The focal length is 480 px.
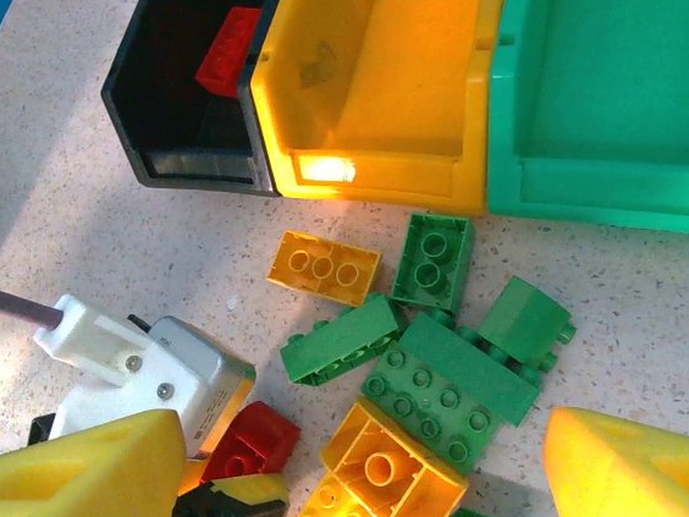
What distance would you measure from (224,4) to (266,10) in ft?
0.448

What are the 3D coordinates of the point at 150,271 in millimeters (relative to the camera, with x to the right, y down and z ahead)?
(-141, 10, 350)

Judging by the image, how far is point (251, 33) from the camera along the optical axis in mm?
348

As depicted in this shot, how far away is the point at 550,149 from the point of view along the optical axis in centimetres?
25.2

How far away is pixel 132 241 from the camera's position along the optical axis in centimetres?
36.7

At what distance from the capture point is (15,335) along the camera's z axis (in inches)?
15.35

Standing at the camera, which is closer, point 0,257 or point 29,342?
point 29,342

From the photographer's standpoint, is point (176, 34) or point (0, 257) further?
point (0, 257)

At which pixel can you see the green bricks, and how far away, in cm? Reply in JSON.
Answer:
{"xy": [452, 363], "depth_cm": 21.3}

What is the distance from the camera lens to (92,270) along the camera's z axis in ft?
1.234

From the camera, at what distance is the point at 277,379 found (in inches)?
11.11

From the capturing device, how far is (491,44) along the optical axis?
0.198 m

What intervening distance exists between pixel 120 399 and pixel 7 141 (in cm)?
44.0

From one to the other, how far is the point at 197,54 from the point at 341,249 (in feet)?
0.668

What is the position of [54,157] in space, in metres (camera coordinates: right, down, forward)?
(-0.268, -0.094, 0.444)

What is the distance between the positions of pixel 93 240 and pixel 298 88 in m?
0.225

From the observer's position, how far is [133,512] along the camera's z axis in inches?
2.96

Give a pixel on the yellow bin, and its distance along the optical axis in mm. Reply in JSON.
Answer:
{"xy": [379, 69], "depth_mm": 314}

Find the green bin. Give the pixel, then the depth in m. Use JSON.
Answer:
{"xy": [623, 81], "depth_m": 0.247}

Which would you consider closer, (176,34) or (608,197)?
(608,197)

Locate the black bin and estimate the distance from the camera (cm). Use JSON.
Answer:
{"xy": [165, 69], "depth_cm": 33.5}
